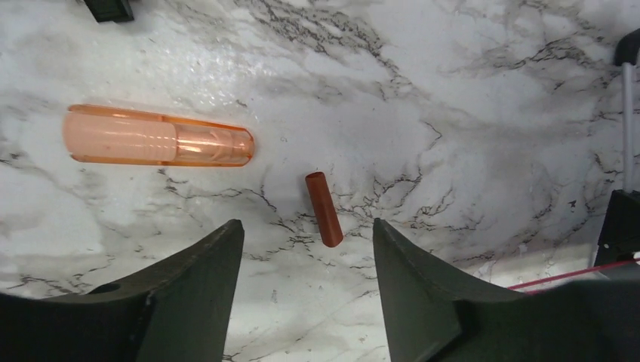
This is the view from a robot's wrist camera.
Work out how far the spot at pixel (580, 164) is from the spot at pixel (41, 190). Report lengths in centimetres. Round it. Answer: Approx. 32 centimetres.
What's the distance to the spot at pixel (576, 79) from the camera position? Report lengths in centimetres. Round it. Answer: Approx. 20 centimetres.
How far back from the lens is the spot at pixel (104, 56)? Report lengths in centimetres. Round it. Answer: Approx. 15 centimetres.
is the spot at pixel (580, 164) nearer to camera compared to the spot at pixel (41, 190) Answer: No.
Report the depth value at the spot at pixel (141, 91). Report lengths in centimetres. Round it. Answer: Approx. 16 centimetres.
